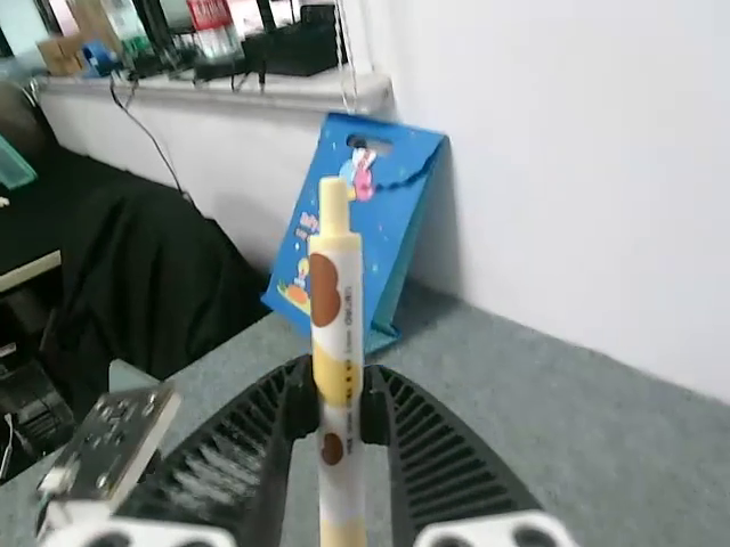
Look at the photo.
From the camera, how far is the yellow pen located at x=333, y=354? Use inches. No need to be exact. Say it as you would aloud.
Five inches.
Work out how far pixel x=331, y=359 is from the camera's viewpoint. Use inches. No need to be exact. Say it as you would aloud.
Five inches.
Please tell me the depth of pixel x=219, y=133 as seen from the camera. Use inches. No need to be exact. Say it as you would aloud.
Thirty-six inches.
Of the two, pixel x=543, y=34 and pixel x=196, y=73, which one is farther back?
Pixel x=196, y=73.
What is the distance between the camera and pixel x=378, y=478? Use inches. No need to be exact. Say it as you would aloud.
Eighteen inches.
